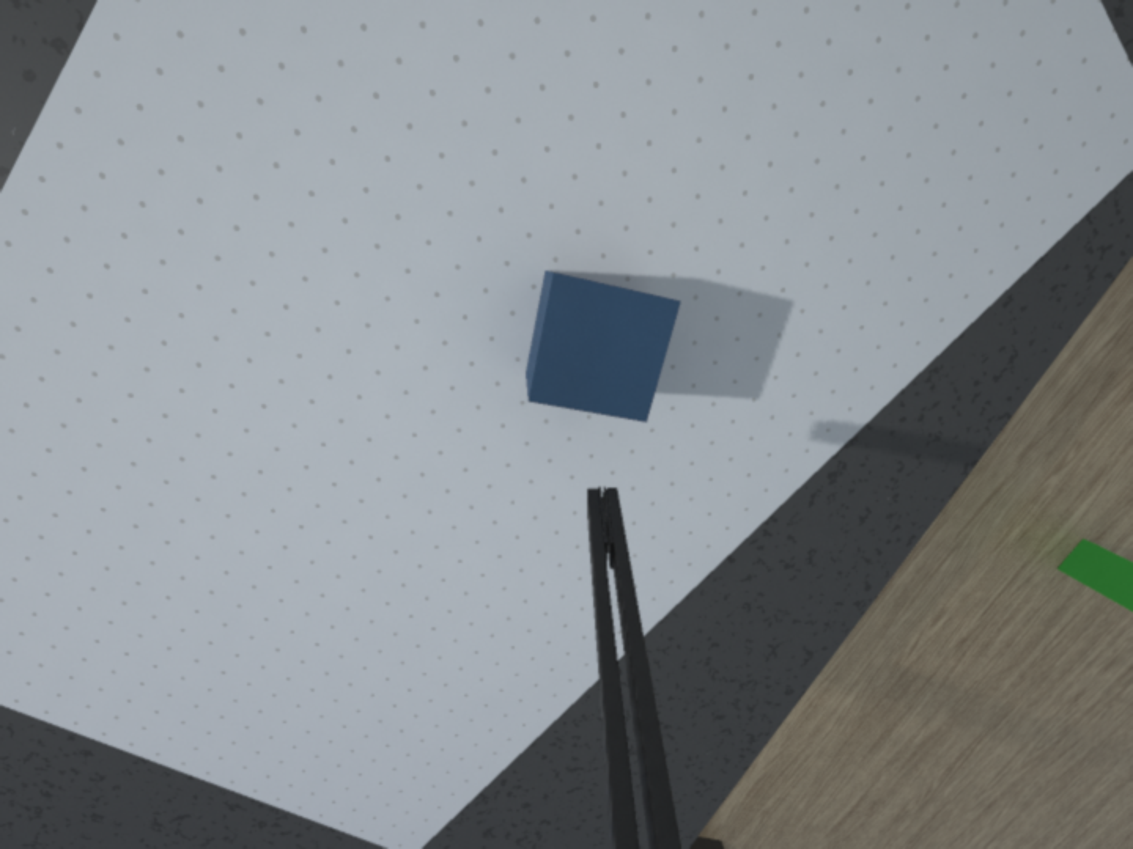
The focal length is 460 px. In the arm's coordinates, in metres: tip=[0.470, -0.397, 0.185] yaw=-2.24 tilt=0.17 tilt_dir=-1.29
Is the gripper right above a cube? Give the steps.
Cube: at (598, 346)
Where the gripper would land: (571, 415)
Error right in the picture ≈ 0.006 m
Error up in the picture ≈ 0.041 m
Picture right, in the arm's axes = (cos(yaw), sin(yaw)) = (cos(-2.24), sin(-2.24)) = (-0.620, -0.784)
Picture up, in the arm's axes = (-sin(yaw), cos(yaw)) = (0.784, -0.620)
Move = error right × picture right + error up × picture up = 0.006 × (-0.620, -0.784) + 0.041 × (0.784, -0.620) = (0.028, -0.030) m
New position = tip + move = (0.470, -0.397) + (0.028, -0.030) = (0.498, -0.427) m
Distance to move = √(0.028² + (-0.030)²) = 0.041 m
Lined up (within 0.02 m)? 0.041 ≥ 0.02, so no
